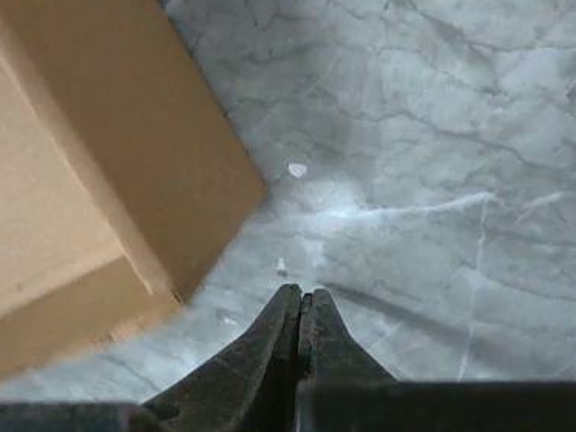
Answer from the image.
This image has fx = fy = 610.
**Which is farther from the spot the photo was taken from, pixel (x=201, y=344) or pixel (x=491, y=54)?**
Pixel (x=201, y=344)

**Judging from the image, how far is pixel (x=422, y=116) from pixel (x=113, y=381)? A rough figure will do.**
0.13 metres

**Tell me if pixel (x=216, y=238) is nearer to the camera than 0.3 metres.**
Yes

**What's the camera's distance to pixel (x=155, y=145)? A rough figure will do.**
0.12 metres

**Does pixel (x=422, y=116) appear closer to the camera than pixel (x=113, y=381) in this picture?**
Yes

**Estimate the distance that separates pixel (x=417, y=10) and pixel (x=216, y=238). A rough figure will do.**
0.06 metres

